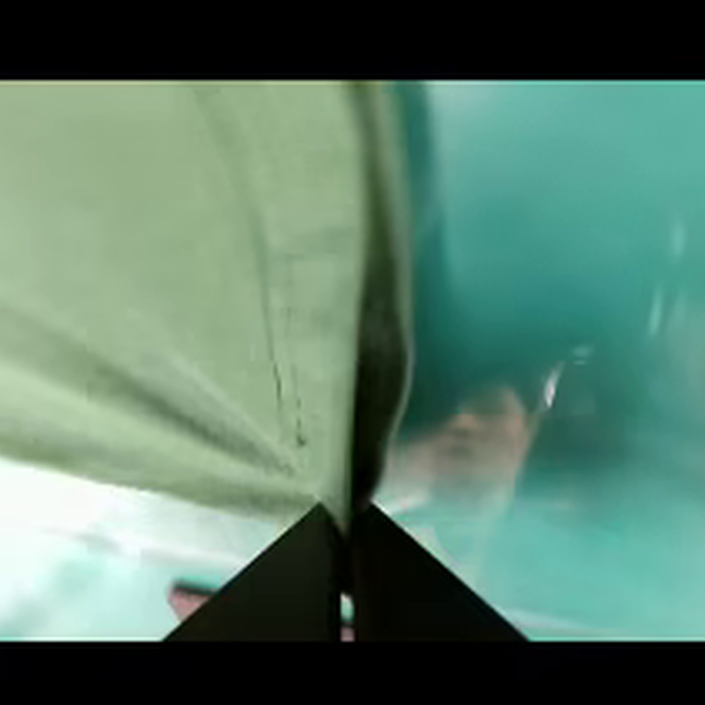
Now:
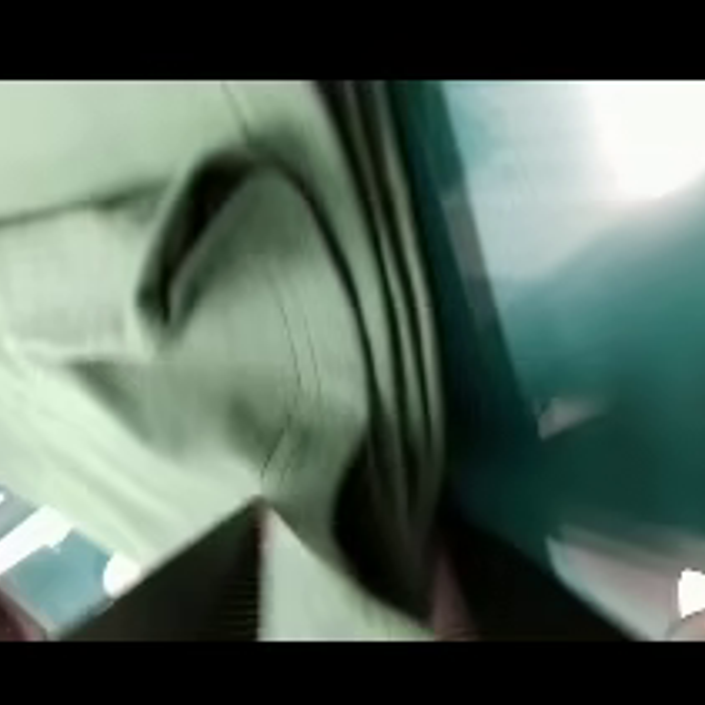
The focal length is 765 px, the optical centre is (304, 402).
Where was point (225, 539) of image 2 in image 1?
on the gripper
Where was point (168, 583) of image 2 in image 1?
on the gripper
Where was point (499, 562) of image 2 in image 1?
on the gripper
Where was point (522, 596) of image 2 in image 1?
on the gripper
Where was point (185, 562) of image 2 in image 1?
on the gripper
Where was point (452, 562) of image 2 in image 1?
on the gripper
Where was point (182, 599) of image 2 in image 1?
on the gripper
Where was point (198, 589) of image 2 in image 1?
on the gripper
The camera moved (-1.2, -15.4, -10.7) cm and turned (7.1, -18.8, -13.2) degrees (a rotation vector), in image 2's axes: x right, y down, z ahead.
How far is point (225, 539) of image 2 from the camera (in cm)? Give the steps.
In image 1: it moves with the camera, so can't triangulate
Depth ≈ 14.0 cm
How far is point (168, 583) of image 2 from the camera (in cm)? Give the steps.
In image 1: it moves with the camera, so can't triangulate
Depth ≈ 12.1 cm
